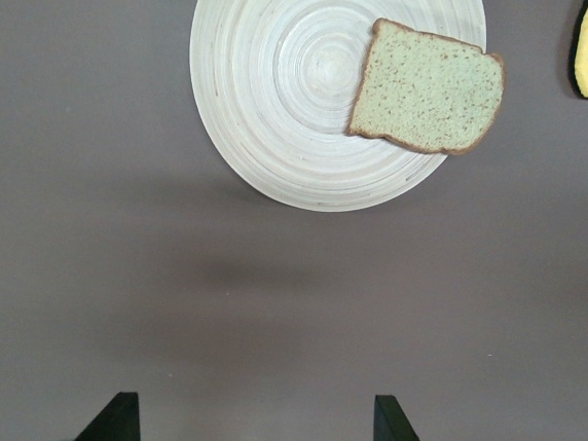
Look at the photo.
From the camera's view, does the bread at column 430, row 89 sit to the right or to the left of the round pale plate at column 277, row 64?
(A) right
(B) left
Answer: (A) right
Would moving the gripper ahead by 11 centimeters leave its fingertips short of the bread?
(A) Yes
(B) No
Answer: (A) Yes
